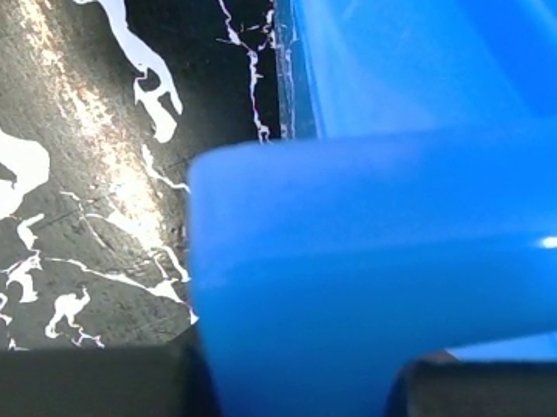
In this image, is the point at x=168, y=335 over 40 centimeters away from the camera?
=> No.
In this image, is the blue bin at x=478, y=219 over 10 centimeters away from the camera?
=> No.
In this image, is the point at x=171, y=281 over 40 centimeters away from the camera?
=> No.
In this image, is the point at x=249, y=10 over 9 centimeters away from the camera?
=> Yes.
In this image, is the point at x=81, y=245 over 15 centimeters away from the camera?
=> Yes.
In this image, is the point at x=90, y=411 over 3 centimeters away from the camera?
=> Yes.
